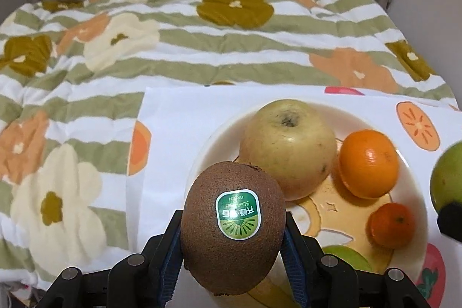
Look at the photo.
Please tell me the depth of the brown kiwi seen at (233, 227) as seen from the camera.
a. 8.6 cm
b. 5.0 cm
a
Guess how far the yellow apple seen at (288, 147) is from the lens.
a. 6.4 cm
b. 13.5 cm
b
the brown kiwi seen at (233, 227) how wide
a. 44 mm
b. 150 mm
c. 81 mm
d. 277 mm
a
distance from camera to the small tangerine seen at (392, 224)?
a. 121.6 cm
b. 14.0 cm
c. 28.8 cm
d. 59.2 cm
b
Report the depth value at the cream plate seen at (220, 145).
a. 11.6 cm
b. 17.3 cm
b
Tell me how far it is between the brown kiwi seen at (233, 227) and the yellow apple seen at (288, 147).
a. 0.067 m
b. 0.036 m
a
